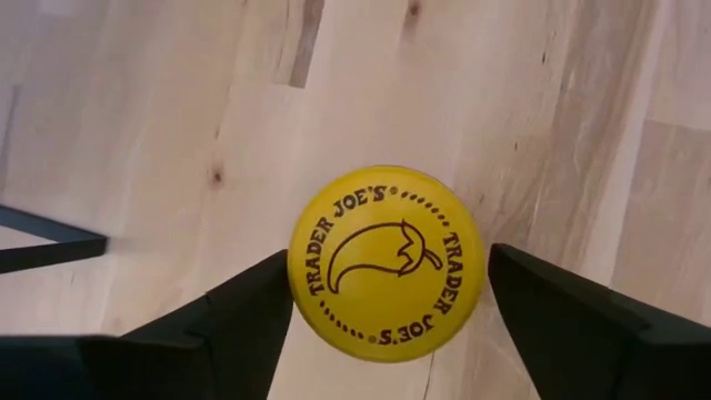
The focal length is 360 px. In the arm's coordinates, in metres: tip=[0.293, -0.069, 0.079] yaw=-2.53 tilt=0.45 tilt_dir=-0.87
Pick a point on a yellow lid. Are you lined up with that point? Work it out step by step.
Yellow lid: pixel (386, 249)
Going straight down, the gripper lands at: (391, 266)
Error right in the picture ≈ -0.003 m
Error up in the picture ≈ 0.006 m
Picture right, in the arm's axes = (cos(yaw), sin(yaw)) = (cos(-2.53), sin(-2.53)) = (-0.819, -0.574)
Picture up, in the arm's axes = (-sin(yaw), cos(yaw)) = (0.574, -0.819)
Move = error right · picture right + error up · picture up = -0.003 · (-0.819, -0.574) + 0.006 · (0.574, -0.819) = (0.006, -0.003) m
Target = tip + move = (0.293, -0.069) + (0.006, -0.003) = (0.299, -0.072) m
Length of the move = √(0.006² + (-0.003)²) = 0.007 m
Lined up (within 0.02 m)? 0.007 < 0.02, so yes
